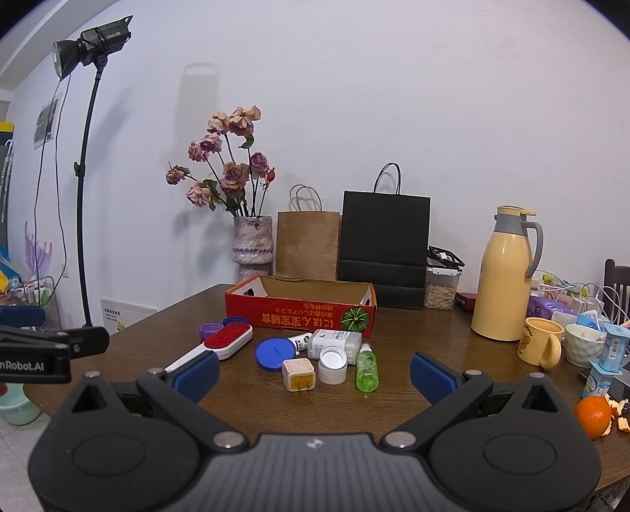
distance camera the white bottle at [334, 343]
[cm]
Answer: 47.5 centimeters.
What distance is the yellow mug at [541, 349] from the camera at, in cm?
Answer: 43.6 centimeters.
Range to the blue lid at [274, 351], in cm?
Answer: 46.1 centimeters.
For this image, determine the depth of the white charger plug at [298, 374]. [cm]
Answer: 39.0 centimeters.
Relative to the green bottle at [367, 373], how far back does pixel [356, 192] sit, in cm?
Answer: 40.0 centimeters.
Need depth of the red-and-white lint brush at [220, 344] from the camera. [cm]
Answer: 46.9 centimeters.
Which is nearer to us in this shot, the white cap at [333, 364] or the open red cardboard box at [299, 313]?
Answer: The white cap.
